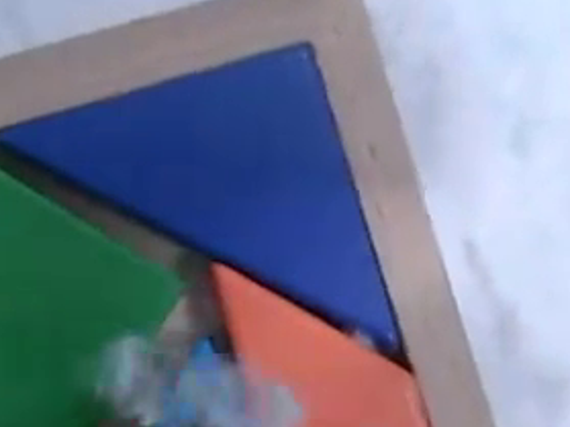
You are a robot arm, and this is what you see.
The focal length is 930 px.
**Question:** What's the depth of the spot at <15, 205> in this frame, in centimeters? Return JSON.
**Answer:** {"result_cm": 11.9}

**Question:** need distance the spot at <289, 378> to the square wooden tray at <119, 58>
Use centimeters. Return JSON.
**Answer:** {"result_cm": 4.8}

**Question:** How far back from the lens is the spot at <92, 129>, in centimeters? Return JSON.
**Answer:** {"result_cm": 12.2}

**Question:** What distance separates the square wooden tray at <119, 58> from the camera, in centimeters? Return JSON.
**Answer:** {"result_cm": 12.4}

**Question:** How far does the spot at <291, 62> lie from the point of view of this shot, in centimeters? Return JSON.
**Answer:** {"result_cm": 12.7}

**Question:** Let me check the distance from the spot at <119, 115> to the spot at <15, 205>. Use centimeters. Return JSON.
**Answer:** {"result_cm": 1.8}

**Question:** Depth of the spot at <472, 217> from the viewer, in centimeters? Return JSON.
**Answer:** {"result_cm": 13.6}

